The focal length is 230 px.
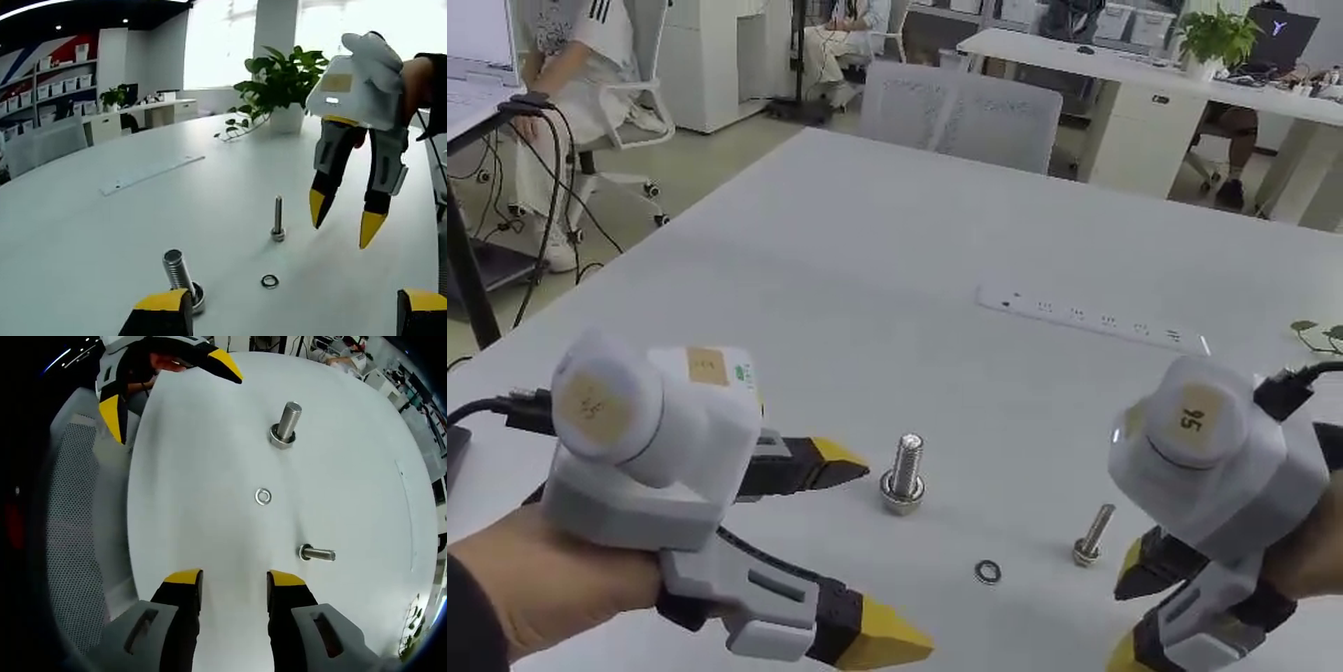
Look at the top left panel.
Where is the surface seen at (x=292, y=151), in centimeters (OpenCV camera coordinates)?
(20.0, -4.9, 66.9)

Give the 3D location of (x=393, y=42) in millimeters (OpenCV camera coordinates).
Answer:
(1607, -1386, 1691)

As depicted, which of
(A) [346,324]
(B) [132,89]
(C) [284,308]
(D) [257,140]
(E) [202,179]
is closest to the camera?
(A) [346,324]

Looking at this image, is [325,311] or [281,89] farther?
[281,89]

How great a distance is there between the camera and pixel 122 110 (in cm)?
302.2

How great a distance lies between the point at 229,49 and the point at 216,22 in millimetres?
674

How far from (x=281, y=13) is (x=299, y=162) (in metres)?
2.860

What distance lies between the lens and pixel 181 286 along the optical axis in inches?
7.24

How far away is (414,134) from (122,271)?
1.491 metres

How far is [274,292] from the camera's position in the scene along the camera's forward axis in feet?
0.688

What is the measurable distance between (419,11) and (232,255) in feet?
9.092

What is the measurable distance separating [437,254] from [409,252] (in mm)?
48

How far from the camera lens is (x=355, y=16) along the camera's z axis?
1906 mm

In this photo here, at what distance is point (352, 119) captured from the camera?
0.149 metres

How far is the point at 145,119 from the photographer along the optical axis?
3864 millimetres

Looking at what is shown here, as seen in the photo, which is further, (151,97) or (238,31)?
(151,97)

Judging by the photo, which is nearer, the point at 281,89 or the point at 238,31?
the point at 281,89

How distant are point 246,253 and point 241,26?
366.4 centimetres

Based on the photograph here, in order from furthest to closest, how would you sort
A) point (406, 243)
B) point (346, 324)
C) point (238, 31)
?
point (238, 31) > point (406, 243) > point (346, 324)

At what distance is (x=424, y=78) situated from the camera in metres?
0.169

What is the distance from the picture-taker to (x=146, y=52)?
206.62 inches

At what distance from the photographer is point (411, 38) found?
1.530m

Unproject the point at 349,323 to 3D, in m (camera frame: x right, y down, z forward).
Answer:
(0.107, 0.143, 0.156)
